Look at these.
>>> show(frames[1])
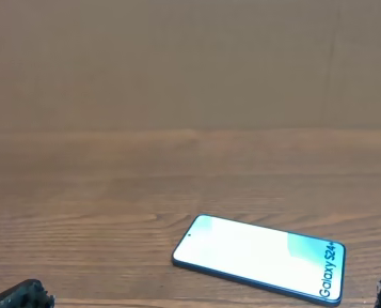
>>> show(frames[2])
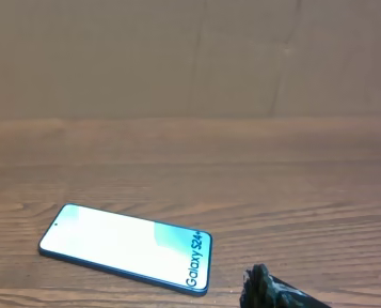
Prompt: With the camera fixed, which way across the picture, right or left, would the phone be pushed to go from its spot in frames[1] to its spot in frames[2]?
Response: left

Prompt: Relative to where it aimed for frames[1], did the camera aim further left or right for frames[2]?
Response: right

